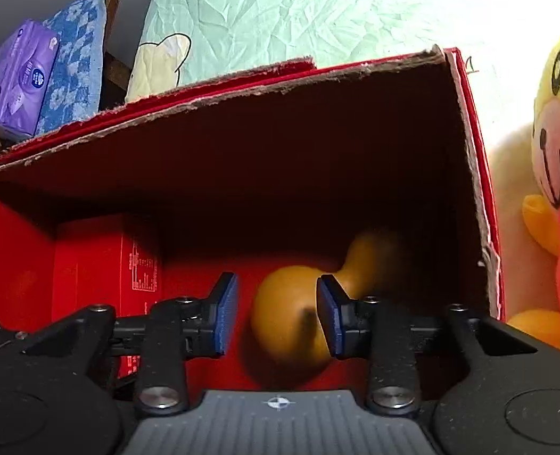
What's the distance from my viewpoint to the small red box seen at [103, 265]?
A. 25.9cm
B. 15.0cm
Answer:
A
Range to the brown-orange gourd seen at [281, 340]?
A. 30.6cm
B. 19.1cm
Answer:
B
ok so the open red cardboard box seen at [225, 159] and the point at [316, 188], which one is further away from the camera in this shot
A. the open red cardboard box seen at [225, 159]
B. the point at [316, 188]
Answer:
B
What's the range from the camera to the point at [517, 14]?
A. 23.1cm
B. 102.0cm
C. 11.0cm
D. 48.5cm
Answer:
A
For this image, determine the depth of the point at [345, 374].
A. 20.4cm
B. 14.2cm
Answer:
A
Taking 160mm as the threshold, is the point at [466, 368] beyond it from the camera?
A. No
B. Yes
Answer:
A
